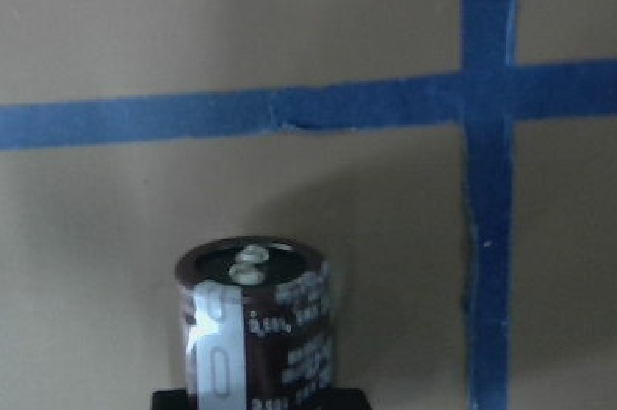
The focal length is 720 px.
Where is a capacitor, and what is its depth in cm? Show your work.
Pixel: (256, 298)
Opposite edges: (188, 388), (330, 374)
Span in the image = √((330 − 188)² + (388 − 374)²) = 143 px
Actual span ≈ 2.7 cm
Distance from the camera = focal length × actual span / span in the image = 720 × 2.7 / 143 = 13.6 cm
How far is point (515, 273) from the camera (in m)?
0.15
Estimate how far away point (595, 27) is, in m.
0.14
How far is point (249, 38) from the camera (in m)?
0.15
